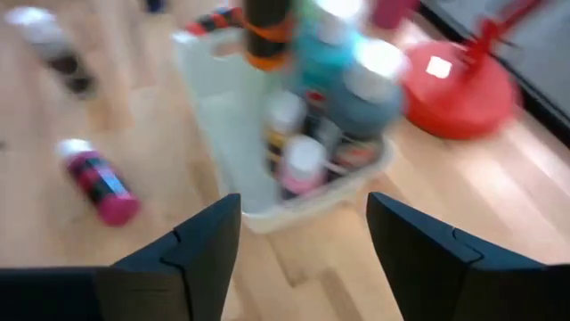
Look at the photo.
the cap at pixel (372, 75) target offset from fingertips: 2 inches right, 2 inches up, 3 inches forward.
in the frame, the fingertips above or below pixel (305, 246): Above.
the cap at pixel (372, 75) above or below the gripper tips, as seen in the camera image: Above.
